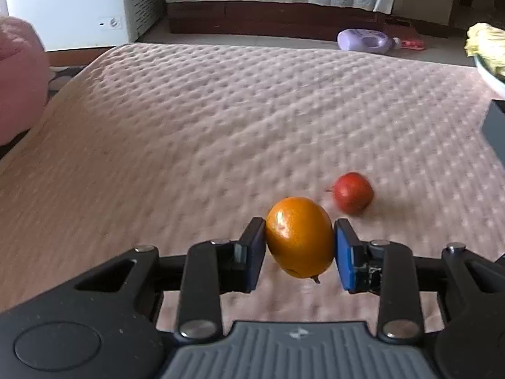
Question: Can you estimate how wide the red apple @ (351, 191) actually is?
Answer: 2.9 centimetres

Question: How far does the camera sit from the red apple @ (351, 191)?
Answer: 24.6 centimetres

